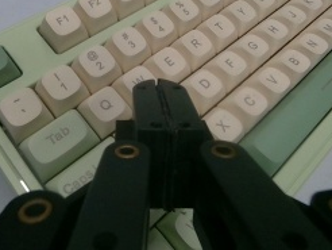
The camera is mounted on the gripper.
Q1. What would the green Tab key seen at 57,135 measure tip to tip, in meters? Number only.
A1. 0.026

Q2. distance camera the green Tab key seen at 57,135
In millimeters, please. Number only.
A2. 114

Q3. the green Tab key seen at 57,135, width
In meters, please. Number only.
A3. 0.017

